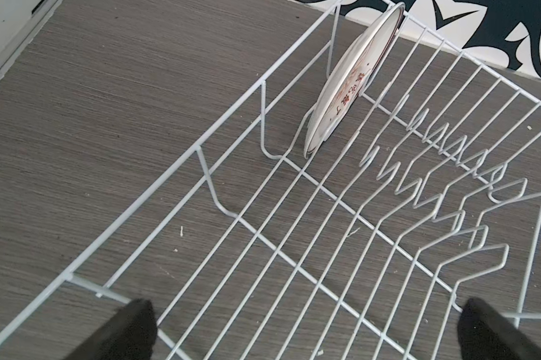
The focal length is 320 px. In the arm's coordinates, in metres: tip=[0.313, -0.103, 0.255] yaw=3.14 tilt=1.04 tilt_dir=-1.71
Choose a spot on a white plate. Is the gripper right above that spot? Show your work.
White plate: at (368, 50)
Where the gripper would land: (240, 339)
Offset right in the picture ≈ 0.078 m
Offset up in the picture ≈ 0.199 m
Picture right, in the arm's axes = (cos(yaw), sin(yaw)) = (cos(3.14), sin(3.14)) = (-1.000, 0.002)
Picture up, in the arm's axes = (-sin(yaw), cos(yaw)) = (-0.002, -1.000)
Move = offset right · picture right + offset up · picture up = 0.078 · (-1.000, 0.002) + 0.199 · (-0.002, -1.000) = (-0.078, -0.199) m
Goal = tip + move = (0.313, -0.103) + (-0.078, -0.199) = (0.235, -0.302) m
Length of the move = √((-0.078)² + (-0.199)²) = 0.214 m
Lined up (within 0.02 m)? 0.214 ≥ 0.02, so no
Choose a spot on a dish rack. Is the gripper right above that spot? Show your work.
Dish rack: at (311, 340)
Where the gripper would land: (240, 339)
Offset right in the picture ≈ 0.068 m
Offset up in the picture ≈ -0.001 m
Picture right, in the arm's axes = (cos(yaw), sin(yaw)) = (cos(3.14), sin(3.14)) = (-1.000, 0.002)
Picture up, in the arm's axes = (-sin(yaw), cos(yaw)) = (-0.002, -1.000)
Move = offset right · picture right + offset up · picture up = 0.068 · (-1.000, 0.002) + (-0.001) · (-0.002, -1.000) = (-0.068, 0.001) m
Goal = tip + move = (0.313, -0.103) + (-0.068, 0.001) = (0.245, -0.102) m
Length of the move = √((-0.068)² + 0.001²) = 0.068 m
Lined up (within 0.02 m)? 0.068 ≥ 0.02, so no
